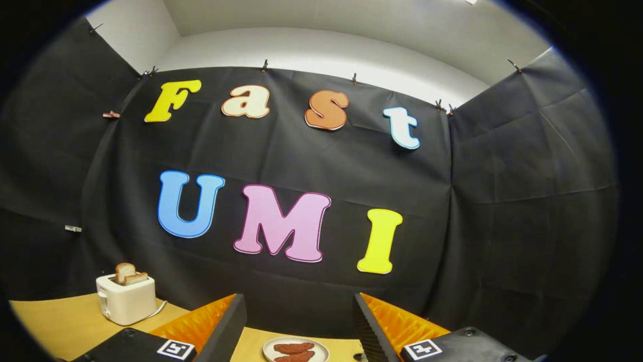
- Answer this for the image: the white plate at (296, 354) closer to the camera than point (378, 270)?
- Yes.
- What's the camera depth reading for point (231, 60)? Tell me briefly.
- Point (231, 60) has a depth from the camera of 112.6 cm.
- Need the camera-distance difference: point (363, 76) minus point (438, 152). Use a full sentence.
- The distance from the camera to point (363, 76) minus the distance to point (438, 152) comes out to 16.7 cm.
